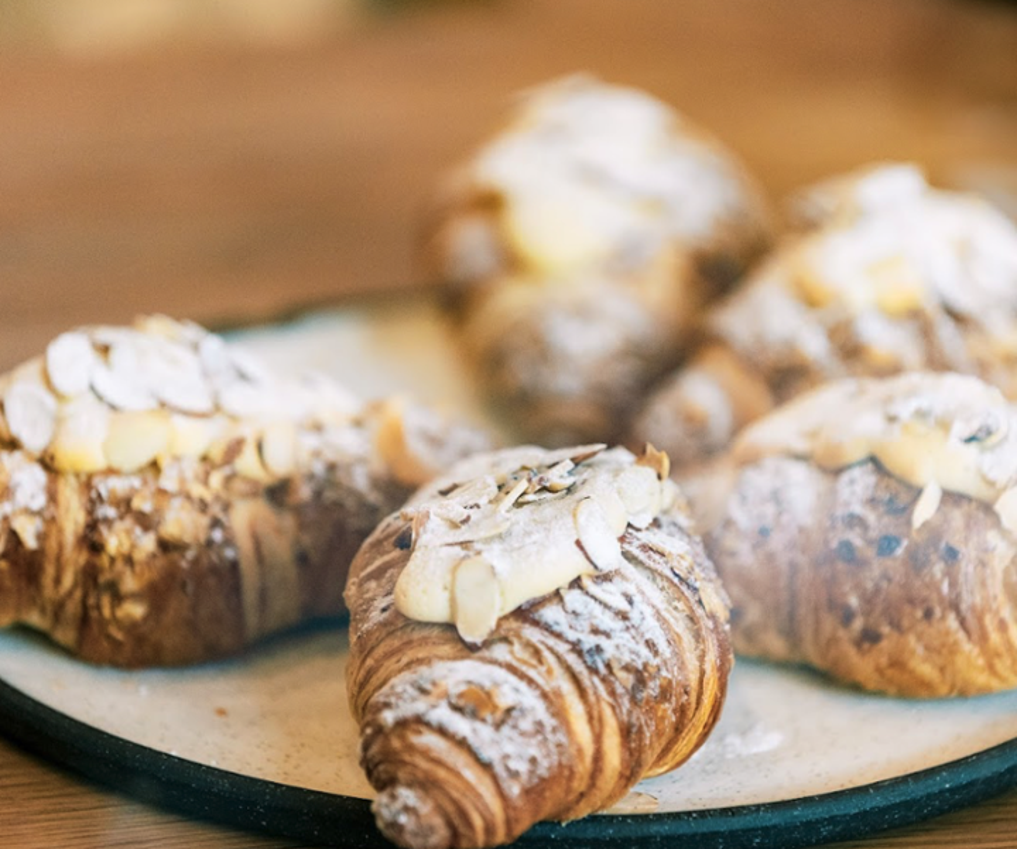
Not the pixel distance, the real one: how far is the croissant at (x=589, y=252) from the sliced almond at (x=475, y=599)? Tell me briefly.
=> About 0.208 metres apart.
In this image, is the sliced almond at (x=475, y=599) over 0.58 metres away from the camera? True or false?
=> False.
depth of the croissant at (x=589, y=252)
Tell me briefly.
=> 0.579 metres.
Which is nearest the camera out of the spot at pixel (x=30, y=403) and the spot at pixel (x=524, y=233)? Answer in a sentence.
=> The spot at pixel (x=30, y=403) is closer.
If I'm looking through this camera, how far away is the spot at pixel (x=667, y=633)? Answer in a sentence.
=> The spot at pixel (x=667, y=633) sits about 0.401 metres away.
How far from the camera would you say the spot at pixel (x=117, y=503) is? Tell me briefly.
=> Close to 0.444 metres.
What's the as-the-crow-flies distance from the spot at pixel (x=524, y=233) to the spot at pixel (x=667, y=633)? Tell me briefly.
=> Best guess: 0.210 metres.
